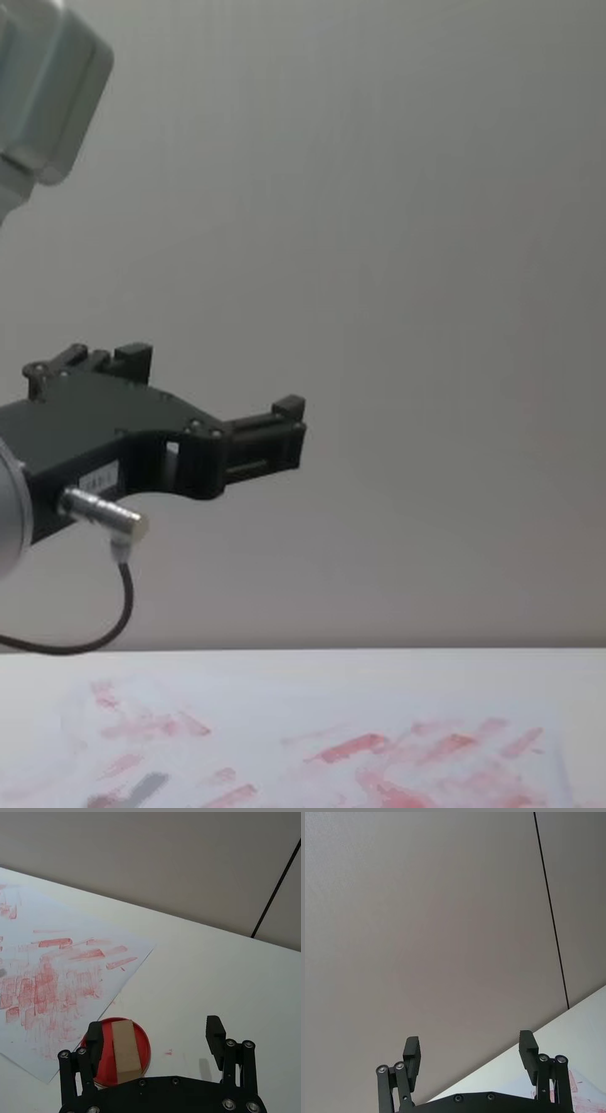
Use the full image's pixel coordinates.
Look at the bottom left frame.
Need depth of the small light-brown wooden stamp at (124, 1046) from the camera. Report lengths in centimetres. The depth of the small light-brown wooden stamp at (124, 1046) is 19.3 cm.
How far off is point (146, 1044) from the small light-brown wooden stamp at (124, 1046) in centimetres? Going straight from the small light-brown wooden stamp at (124, 1046) to point (146, 1044) covers 5.1 cm.
What's the camera's distance to point (146, 1096) in centimetres? The picture puts point (146, 1096) at a depth of 10.5 cm.
Can you tell how far point (146, 1044) is from the camera in centimetres? Judging by eye, point (146, 1044) is 24.0 cm from the camera.
